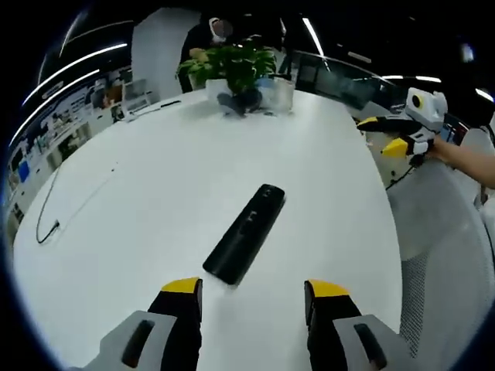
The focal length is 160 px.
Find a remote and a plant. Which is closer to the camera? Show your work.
Remote: at (245, 233), depth ≈ 18.6 cm
Plant: at (230, 67), depth ≈ 44.3 cm
Comparison: 18.6 < 44.3
Closer: remote
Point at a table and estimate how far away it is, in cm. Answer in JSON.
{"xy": [139, 202], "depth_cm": 22.0}
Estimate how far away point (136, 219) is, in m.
0.196
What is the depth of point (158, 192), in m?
0.238
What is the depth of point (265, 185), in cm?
24.4
